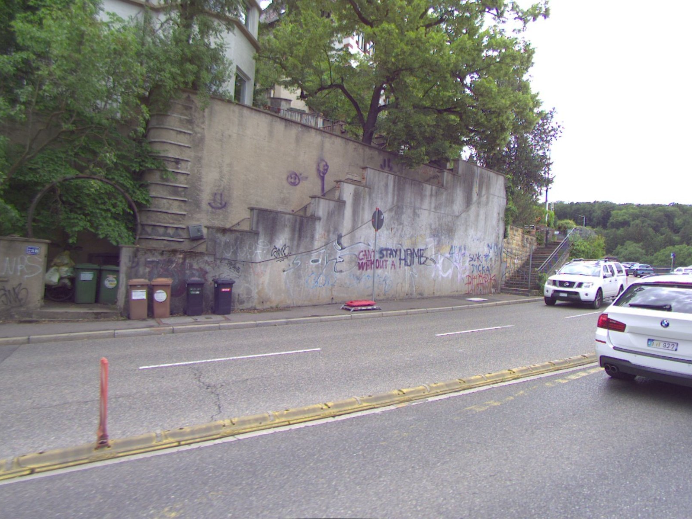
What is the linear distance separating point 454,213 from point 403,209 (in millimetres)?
3027

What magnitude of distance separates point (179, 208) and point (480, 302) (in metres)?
10.9

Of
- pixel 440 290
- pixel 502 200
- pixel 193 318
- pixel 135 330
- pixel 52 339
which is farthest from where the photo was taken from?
pixel 502 200

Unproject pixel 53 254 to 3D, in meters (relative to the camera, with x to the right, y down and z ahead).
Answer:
(-8.05, -0.14, 11.51)

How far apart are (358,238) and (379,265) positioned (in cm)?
136

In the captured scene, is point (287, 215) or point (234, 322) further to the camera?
point (287, 215)

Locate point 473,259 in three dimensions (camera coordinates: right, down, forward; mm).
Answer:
(5555, -16, 18710)

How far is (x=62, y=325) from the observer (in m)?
8.61

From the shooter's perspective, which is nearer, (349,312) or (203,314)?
(203,314)

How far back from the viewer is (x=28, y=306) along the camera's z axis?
9377 millimetres

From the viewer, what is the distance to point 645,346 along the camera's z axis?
450 centimetres

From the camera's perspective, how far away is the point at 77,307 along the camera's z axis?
976 cm

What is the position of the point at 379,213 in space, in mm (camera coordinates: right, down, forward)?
(1025, -1355, 12926)

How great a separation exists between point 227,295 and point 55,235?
573 cm

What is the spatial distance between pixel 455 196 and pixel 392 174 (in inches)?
144

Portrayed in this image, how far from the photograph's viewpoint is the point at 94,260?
41.9 ft

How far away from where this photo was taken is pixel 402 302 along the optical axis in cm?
1411

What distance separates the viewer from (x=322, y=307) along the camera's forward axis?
1213cm

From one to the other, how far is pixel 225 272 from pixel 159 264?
1.71m

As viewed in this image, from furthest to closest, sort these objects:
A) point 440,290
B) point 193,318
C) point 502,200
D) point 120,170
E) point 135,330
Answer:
point 502,200 > point 440,290 > point 120,170 > point 193,318 > point 135,330

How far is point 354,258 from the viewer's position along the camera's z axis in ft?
47.1

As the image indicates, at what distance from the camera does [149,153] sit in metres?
12.3
